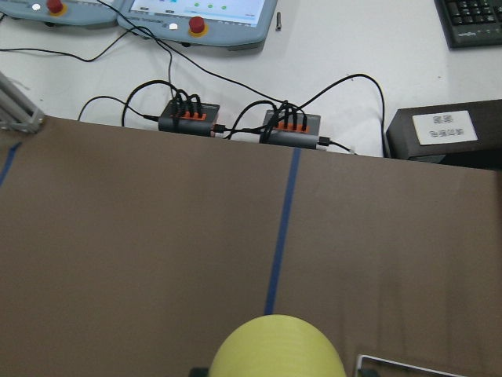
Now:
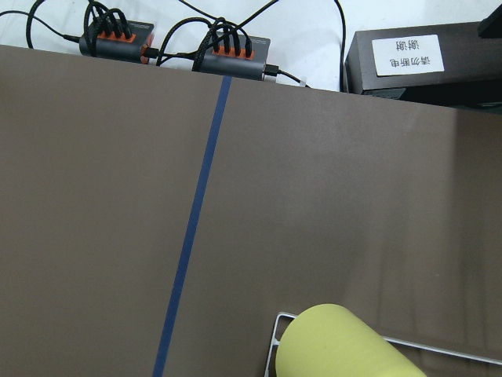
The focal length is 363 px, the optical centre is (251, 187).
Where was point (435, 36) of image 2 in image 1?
[466, 111]
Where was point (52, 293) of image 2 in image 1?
[151, 339]
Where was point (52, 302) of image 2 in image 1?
[152, 347]
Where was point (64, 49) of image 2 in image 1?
[143, 126]
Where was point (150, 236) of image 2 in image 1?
[238, 285]
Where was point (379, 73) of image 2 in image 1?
[421, 142]
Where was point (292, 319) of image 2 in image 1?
[372, 360]
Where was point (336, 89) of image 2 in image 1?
[382, 156]
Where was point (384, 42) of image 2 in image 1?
[423, 117]
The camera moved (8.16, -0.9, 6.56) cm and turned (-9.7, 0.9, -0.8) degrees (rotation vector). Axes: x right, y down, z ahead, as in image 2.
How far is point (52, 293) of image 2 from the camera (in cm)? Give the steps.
In image 1: (151, 339)
Lens distortion: small
With the camera's turn undone = (151, 339) rotated by (9.7, -0.9, 0.8) degrees = (149, 270)
Parallax in x = 149 - 52 = 97 px
Pixels from centre = 149 - 251 = -102 px
Depth = (focal length · move right - pixels from centre · move ahead) / parallax = (363 · 8.16 - (-102) · 6.56) / 97 = (2962.08 - (-669.12)) / 97 = 3631.2 / 97 = 37.4 cm
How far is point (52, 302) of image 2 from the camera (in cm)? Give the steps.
In image 1: (152, 347)
Lens distortion: small
With the camera's turn undone = (152, 347) rotated by (9.7, -0.9, 0.8) degrees = (150, 277)
Parallax in x = 150 - 52 = 98 px
Pixels from centre = 150 - 251 = -101 px
Depth = (focal length · move right - pixels from centre · move ahead) / parallax = (363 · 8.16 - (-101) · 6.56) / 98 = (2962.08 - (-662.56)) / 98 = 3624.64 / 98 = 37.0 cm
